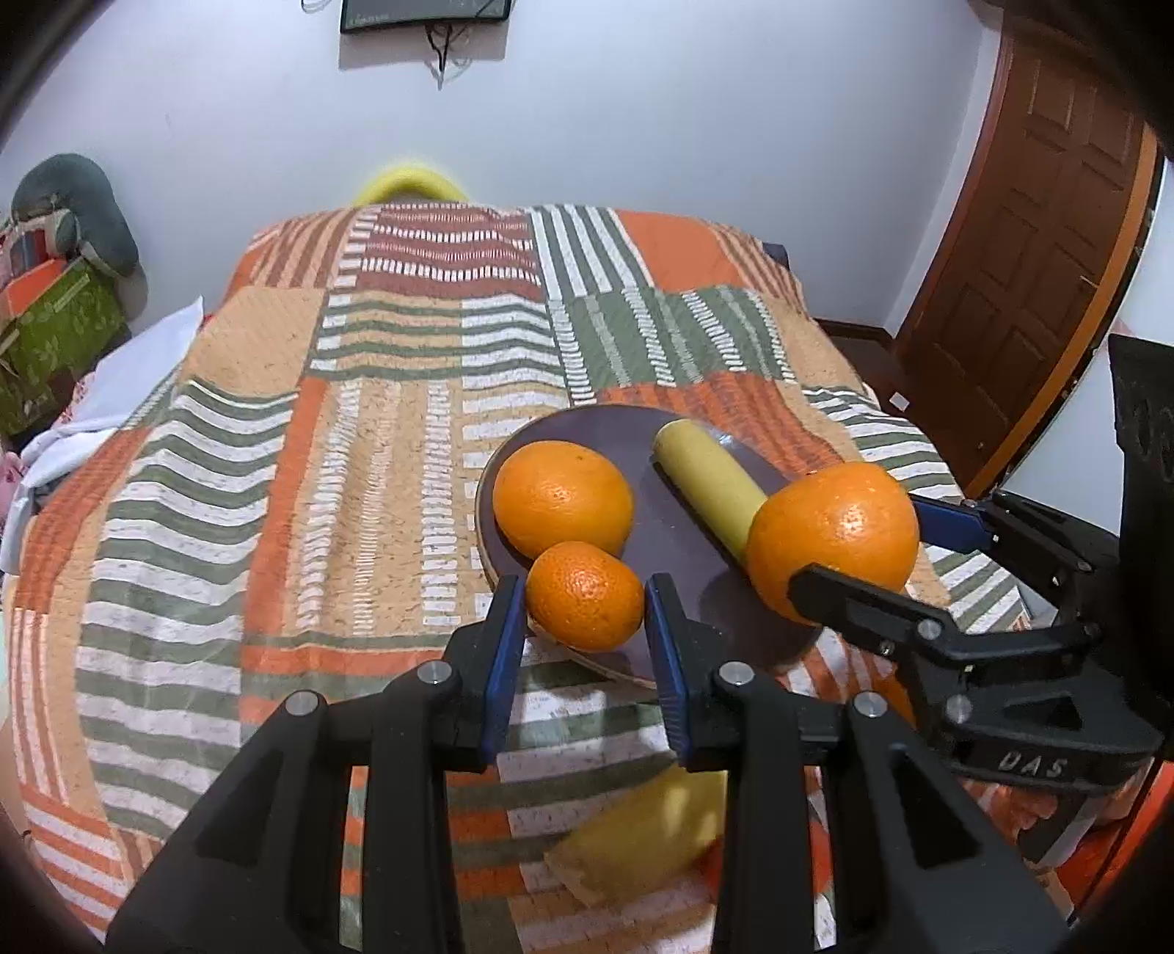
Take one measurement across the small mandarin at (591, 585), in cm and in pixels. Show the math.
Physical size: about 2.8 cm
Edge pixels: (557, 641), (611, 555)
Size in the image = sqrt((611 - 557)^2 + (641 - 555)^2) = 102 px
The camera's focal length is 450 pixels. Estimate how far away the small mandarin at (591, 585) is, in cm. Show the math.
Depth = focal length * physical size / size in the image = 450 * 2.8 / 102 = 12.4 cm
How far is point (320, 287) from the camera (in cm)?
31.7
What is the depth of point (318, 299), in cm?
31.2
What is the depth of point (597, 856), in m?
0.11
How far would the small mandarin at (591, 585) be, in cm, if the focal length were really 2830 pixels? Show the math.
Depth = focal length * physical size / size in the image = 2830 * 2.8 / 102 = 77.7 cm
